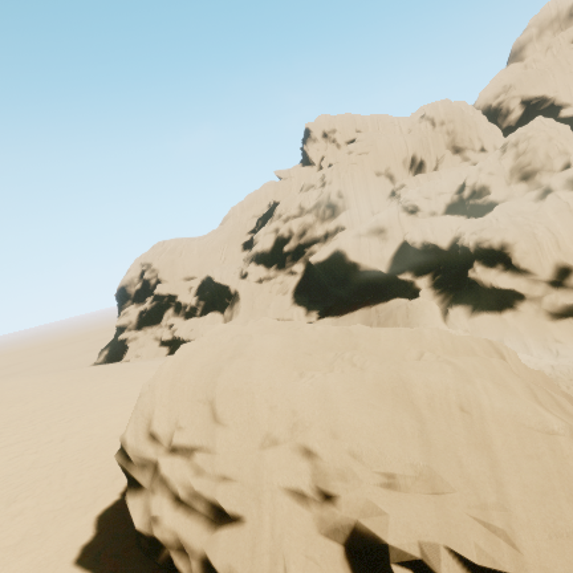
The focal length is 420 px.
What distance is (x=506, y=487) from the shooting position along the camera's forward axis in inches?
192

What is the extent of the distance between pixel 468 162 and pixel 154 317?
4620 centimetres

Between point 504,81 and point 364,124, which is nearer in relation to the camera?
point 364,124

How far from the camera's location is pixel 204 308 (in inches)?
2173

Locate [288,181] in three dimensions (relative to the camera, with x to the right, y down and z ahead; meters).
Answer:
(0.58, -14.07, 59.88)

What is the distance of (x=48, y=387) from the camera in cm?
2147

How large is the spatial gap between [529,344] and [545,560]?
17737 millimetres

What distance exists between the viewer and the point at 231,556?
5.28 metres

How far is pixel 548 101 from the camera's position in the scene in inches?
2438

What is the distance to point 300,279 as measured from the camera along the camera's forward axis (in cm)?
4675

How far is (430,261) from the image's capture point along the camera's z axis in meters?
32.0

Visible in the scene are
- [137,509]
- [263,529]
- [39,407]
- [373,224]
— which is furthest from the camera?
[373,224]

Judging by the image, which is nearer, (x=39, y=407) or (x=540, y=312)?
(x=39, y=407)

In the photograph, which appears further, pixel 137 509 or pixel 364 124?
pixel 364 124

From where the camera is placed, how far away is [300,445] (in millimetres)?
5688

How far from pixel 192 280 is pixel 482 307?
4296 centimetres

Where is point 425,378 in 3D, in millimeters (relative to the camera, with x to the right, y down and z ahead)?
(2262, 1503, 6581)

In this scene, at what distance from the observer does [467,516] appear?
466 cm

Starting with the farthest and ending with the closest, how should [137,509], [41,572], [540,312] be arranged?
[540,312], [41,572], [137,509]

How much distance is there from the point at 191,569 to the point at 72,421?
11383 mm

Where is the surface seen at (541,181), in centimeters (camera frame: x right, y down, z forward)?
(1733, -710, 2787)

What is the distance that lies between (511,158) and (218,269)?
1371 inches

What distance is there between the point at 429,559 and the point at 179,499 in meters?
3.67
